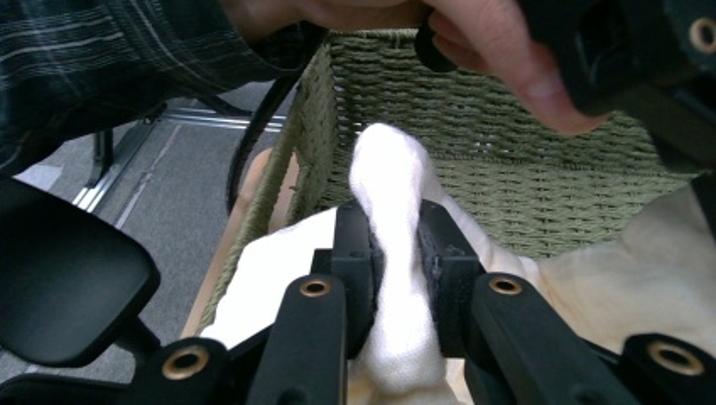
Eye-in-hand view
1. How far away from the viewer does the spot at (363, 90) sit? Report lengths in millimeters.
Approximately 293mm.
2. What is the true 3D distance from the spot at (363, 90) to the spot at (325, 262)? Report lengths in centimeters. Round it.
Looks like 23cm.
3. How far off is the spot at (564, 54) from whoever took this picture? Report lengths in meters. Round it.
0.09m or so.
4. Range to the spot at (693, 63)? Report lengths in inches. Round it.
Maybe 3in.
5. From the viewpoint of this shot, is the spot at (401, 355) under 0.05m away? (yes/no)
no
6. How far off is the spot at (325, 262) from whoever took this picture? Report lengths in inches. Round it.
About 3in from the camera.
